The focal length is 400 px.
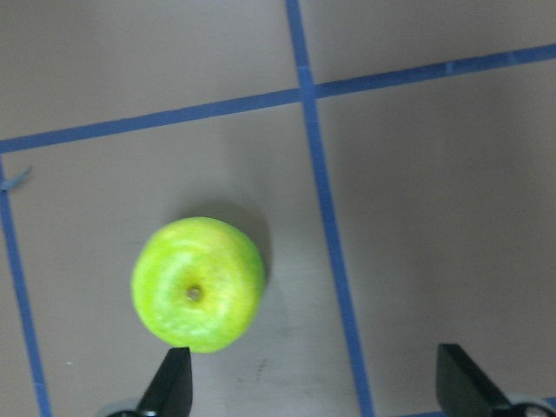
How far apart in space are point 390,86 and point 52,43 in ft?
0.81

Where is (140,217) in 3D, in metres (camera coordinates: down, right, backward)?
(0.005, -0.103, -0.295)

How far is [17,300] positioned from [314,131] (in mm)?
256

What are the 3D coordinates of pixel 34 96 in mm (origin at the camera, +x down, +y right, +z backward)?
(-84, -182, -296)

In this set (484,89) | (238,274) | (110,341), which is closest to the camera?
(238,274)

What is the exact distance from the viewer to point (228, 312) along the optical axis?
24.4cm

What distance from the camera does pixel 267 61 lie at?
0.28 meters

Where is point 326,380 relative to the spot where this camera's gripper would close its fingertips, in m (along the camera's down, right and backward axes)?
(0.065, 0.021, -0.130)

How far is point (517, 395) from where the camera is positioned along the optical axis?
0.910 feet

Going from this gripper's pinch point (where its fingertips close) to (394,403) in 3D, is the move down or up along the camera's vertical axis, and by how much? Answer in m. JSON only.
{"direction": "down", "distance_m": 0.081}

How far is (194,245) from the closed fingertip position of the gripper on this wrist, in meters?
0.11

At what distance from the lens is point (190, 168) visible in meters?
0.29

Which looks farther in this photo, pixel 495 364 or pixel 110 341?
pixel 110 341

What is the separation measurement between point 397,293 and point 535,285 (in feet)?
0.30

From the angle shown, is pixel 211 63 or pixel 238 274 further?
pixel 211 63

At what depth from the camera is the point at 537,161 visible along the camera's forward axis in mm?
271

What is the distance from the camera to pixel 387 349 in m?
0.29

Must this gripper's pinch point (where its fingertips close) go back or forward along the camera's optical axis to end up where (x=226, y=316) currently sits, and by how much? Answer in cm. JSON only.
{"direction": "forward", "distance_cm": 8.4}

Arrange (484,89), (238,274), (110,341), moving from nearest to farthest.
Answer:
(238,274)
(484,89)
(110,341)

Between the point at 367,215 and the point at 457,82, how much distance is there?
0.354 feet

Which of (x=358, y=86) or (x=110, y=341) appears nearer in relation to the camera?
(x=358, y=86)

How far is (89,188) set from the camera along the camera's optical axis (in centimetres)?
29.7

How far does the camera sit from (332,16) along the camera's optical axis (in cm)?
27.7

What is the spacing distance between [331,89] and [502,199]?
0.14 metres

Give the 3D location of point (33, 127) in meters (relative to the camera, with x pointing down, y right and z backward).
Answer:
(-0.061, -0.183, -0.298)

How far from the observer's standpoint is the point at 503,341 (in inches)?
10.97

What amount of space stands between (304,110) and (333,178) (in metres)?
0.05
